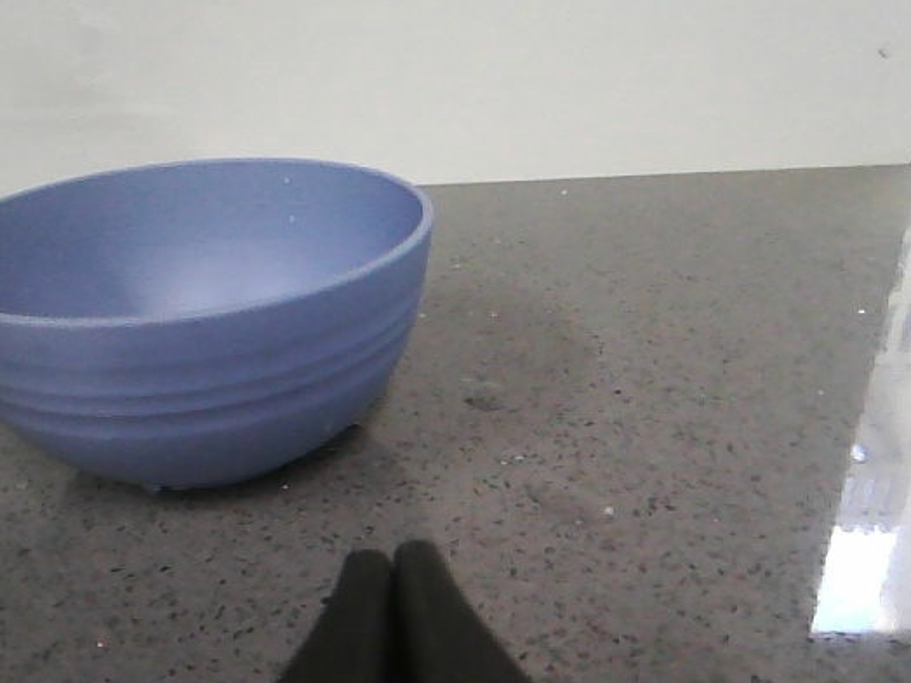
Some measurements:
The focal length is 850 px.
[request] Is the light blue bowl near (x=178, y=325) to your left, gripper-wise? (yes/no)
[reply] yes
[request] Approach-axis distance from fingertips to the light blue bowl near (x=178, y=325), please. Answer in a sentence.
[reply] Looking down the gripper's axis, the fingertips are behind the light blue bowl near (x=178, y=325) by 8.2 centimetres.
